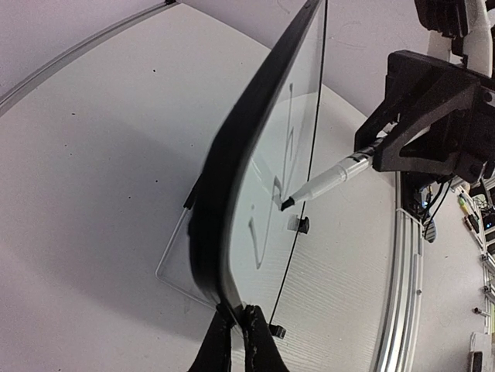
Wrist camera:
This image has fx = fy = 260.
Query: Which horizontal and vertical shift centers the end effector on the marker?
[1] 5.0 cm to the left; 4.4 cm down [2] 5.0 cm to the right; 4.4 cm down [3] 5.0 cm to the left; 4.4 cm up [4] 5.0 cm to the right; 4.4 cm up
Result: [4]
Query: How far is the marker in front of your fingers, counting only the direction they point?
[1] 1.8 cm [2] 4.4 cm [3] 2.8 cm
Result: [2]
